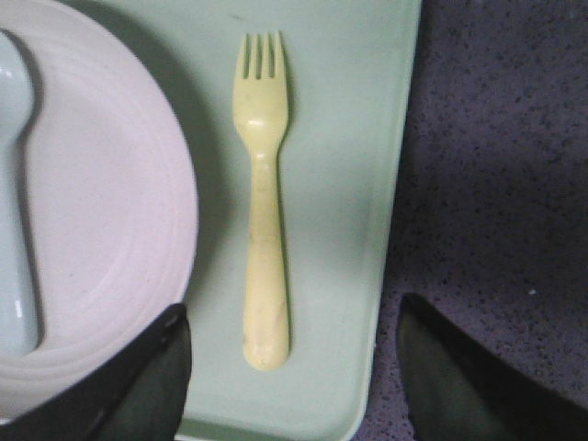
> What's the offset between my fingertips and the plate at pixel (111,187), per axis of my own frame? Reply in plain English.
9.1 centimetres left, 0.3 centimetres up and 11.2 centimetres forward from the fingertips.
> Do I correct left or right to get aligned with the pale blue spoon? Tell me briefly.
From what I can see, left.
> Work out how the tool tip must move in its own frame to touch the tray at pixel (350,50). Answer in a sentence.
The TCP reaches the tray at pixel (350,50) after a tool-frame translation of 2.3 centimetres right, 6.6 centimetres up and 12.2 centimetres forward.
